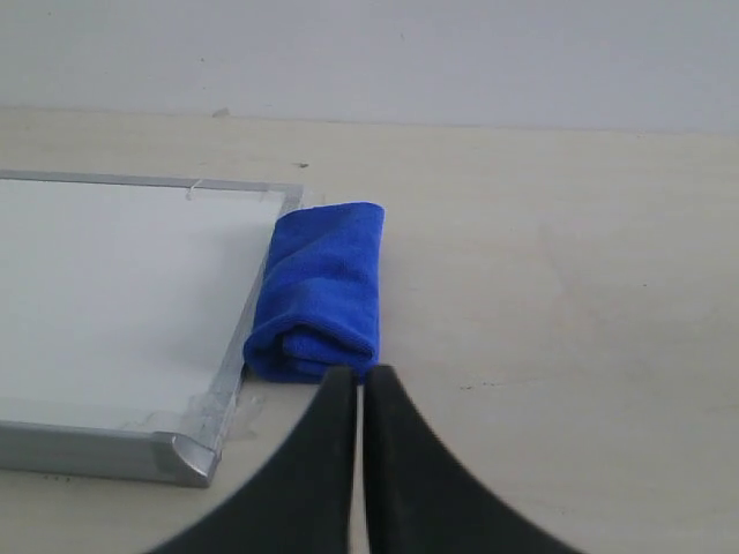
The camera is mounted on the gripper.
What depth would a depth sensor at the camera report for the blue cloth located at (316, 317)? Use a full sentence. The camera sees the blue cloth located at (316, 317) at a depth of 13.1in.
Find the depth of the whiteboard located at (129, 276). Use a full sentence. Looking through the camera, the whiteboard located at (129, 276) is about 17.0in away.
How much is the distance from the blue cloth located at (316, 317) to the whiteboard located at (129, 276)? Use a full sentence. The real-world distance between the blue cloth located at (316, 317) and the whiteboard located at (129, 276) is approximately 7.1in.
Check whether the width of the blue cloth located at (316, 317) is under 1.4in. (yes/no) No.
